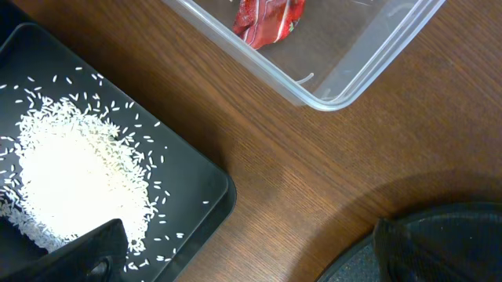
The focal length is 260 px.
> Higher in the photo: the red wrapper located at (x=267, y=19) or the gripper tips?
The red wrapper located at (x=267, y=19) is higher in the photo.
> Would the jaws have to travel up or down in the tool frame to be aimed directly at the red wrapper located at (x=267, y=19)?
Shift up.
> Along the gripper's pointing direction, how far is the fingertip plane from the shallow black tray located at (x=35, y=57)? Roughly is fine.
17 cm.
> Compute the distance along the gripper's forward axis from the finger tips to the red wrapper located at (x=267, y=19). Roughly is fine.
The red wrapper located at (x=267, y=19): 17 cm.
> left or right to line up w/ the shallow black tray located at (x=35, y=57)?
From what I can see, left.
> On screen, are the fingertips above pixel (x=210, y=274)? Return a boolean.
True.
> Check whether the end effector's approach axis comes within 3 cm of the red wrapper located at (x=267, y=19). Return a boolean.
False
